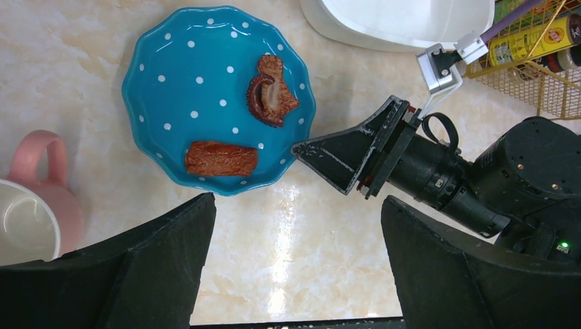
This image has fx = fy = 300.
[request] What depth would a depth sensor at the camera report for the plate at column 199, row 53, in cm?
[reply] Around 31.2 cm.
[request] Relative to the hand, does the pink mug fall on the left or right?
[reply] Left.
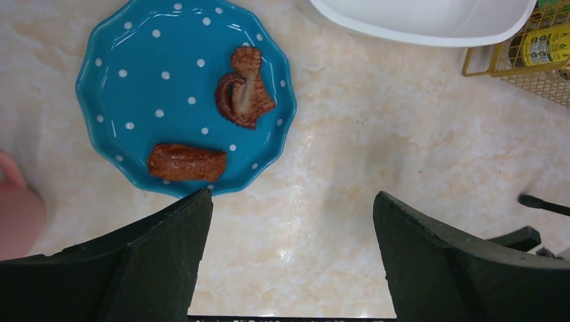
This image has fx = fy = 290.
[request] What depth would a depth sensor at the camera report for the plate at column 163, row 45, in cm?
[reply] Around 27.3 cm.
[request] Relative to the hand, does the pink mug fall on the left or right?
[reply] Left.
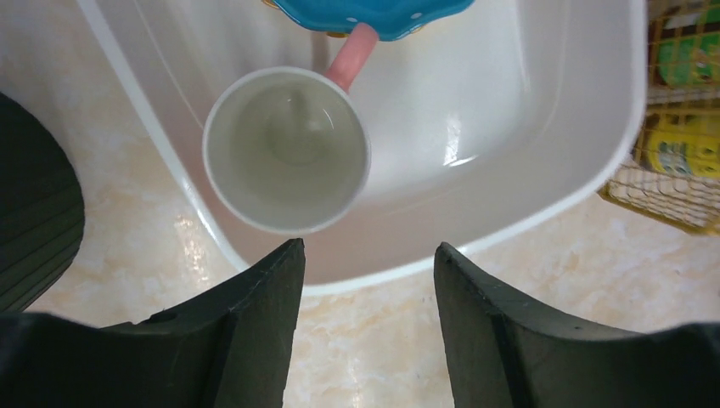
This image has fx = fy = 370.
[request] What depth would a depth sensor at the camera report for the white basin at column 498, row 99, in cm?
[reply] Around 28.7 cm.
[request] Relative to the hand, does the blue plate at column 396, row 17 fall on the left or right?
[reply] Right.
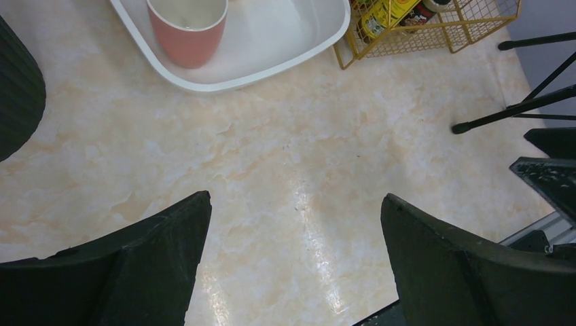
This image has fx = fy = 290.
[request] What depth would a depth sensor at the camera report for the pink cup, in cm?
[reply] Around 38.8 cm.
[request] Relative to the hand, does the pink cup fall on the left or right?
[reply] Left.
